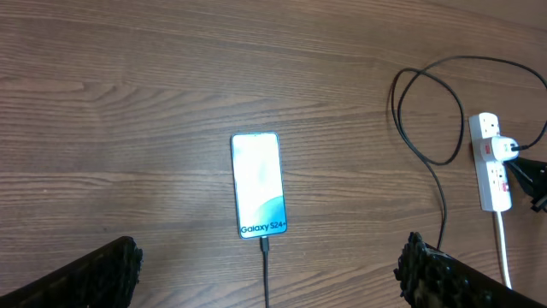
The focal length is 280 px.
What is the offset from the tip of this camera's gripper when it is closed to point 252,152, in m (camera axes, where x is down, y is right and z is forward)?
(-0.037, -0.032, 0.336)

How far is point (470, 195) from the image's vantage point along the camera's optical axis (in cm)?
57.5

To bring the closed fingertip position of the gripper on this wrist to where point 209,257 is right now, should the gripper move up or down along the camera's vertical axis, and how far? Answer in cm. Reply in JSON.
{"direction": "down", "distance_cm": 11.4}

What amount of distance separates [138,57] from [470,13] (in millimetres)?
740

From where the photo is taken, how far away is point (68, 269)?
0.226 feet

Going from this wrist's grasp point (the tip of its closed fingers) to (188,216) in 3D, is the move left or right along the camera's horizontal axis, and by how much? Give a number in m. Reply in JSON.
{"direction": "left", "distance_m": 0.122}

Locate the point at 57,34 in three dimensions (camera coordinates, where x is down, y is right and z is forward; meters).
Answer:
(-0.164, -0.296, 0.376)

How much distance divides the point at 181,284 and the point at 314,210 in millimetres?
228

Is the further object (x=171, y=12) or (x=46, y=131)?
(x=171, y=12)

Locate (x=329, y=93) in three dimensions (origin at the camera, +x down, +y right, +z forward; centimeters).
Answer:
(-10.9, 9.9, 50.0)

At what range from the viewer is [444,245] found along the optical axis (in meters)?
0.536

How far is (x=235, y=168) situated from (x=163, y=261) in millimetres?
162

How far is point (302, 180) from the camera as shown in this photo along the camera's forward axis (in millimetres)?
460

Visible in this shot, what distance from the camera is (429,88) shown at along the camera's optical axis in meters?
0.580

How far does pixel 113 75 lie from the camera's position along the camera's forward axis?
0.391 meters

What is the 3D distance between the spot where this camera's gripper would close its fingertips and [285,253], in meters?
0.361

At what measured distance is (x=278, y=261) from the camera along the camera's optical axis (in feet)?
1.410

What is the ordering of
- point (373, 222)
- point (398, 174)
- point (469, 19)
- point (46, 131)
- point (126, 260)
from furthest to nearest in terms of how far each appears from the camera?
point (469, 19) → point (398, 174) → point (373, 222) → point (46, 131) → point (126, 260)

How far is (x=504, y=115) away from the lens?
25.38 inches

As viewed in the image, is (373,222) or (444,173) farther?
(444,173)

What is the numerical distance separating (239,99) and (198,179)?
141 millimetres

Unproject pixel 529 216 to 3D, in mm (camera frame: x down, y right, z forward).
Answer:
(142, 581, 626)

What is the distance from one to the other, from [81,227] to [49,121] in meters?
0.143

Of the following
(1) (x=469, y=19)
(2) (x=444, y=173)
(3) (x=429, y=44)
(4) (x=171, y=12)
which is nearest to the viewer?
(4) (x=171, y=12)

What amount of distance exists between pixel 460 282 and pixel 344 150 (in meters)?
0.434

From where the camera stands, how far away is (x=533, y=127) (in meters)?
0.671
